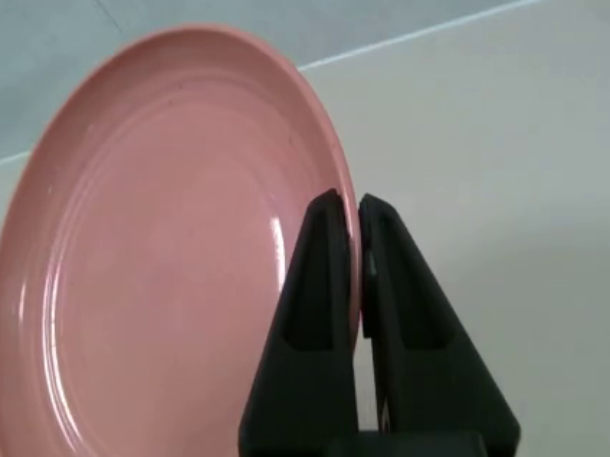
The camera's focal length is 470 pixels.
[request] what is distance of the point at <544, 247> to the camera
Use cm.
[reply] 27.3 cm
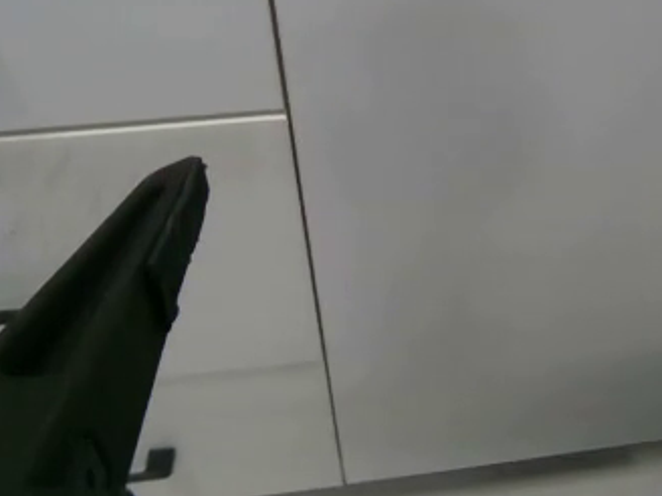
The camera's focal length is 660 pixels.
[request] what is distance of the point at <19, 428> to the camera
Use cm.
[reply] 7.8 cm
